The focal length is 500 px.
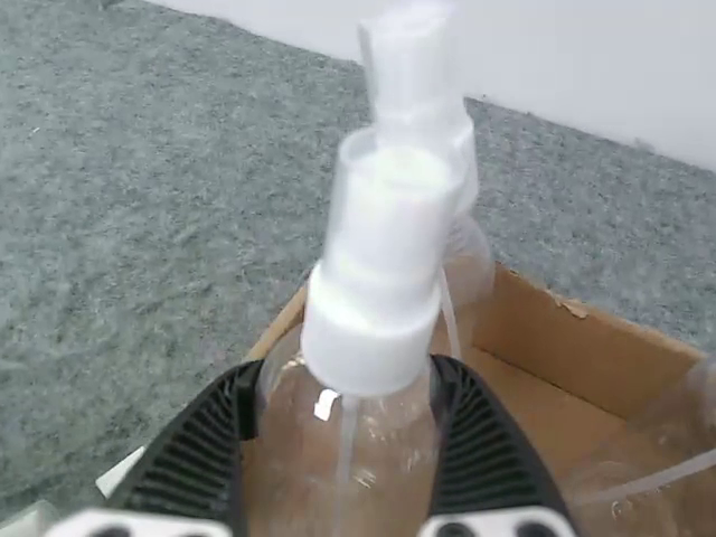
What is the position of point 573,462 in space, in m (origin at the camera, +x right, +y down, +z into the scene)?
(0.105, 0.099, 0.259)

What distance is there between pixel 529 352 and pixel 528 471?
201 mm

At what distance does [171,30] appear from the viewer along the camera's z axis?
471 millimetres

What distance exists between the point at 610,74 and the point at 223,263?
1.030ft

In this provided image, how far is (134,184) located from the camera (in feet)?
1.170

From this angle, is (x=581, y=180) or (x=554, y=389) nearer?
(x=554, y=389)

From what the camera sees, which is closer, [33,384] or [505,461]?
[505,461]

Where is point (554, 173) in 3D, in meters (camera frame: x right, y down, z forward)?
(0.147, -0.075, 0.399)

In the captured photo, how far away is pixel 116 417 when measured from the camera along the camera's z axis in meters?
0.253

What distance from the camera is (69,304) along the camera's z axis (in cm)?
29.0

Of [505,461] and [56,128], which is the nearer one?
[505,461]

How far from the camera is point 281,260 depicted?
0.326 meters

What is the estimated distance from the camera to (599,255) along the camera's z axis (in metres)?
0.357

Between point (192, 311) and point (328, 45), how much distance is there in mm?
283

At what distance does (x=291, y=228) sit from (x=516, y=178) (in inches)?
7.13

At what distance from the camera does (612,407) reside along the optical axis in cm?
27.3

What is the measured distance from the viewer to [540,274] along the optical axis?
1.128ft
